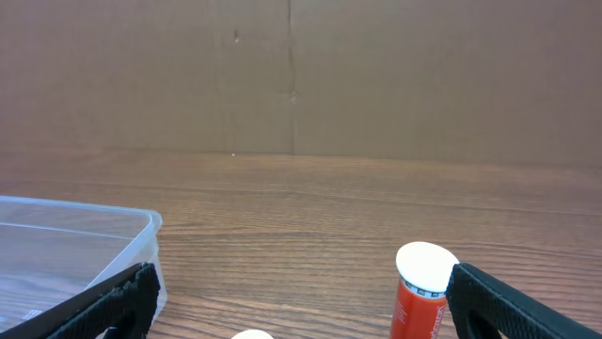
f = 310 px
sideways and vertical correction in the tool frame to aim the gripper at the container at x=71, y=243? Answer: Left by 240 millimetres / down by 133 millimetres.
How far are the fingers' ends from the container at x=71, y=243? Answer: ~331 millimetres.
